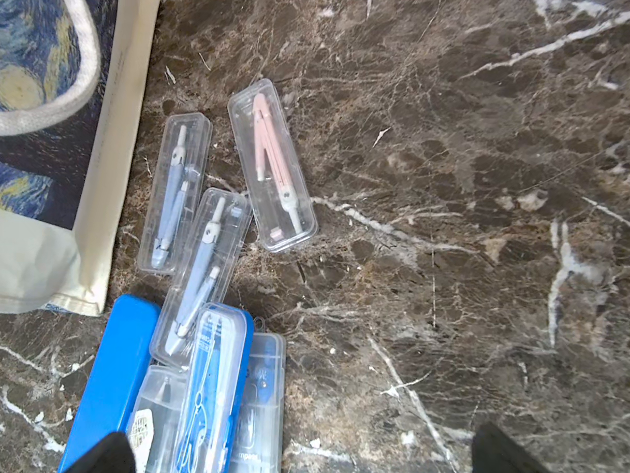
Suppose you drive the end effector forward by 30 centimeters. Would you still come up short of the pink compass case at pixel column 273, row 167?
no

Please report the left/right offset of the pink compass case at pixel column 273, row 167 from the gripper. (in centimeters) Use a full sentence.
Seen from the wrist camera, the pink compass case at pixel column 273, row 167 is offset from the fingertips by 2.4 centimeters to the left.

